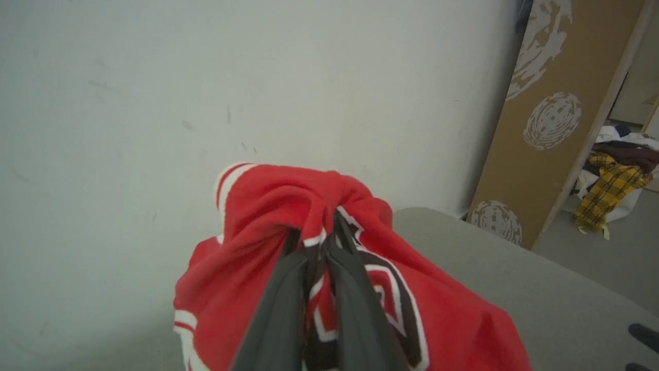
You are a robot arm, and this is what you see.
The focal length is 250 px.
Prompt: Let me know the depth of the spot at (378, 107).
Response: It's roughly 56.3 centimeters from the lens.

Prompt: Roughly how far is the spot at (539, 297) from the spot at (109, 182) in the actual scene?
Response: I'd say 70.7 centimeters.

Prompt: How far does the spot at (164, 172) lie from the point of view of this shot?
Response: 37.7 centimeters from the camera.

Prompt: I'm checking: the spot at (421, 185) further than 52 centimeters from the camera?
Response: Yes.

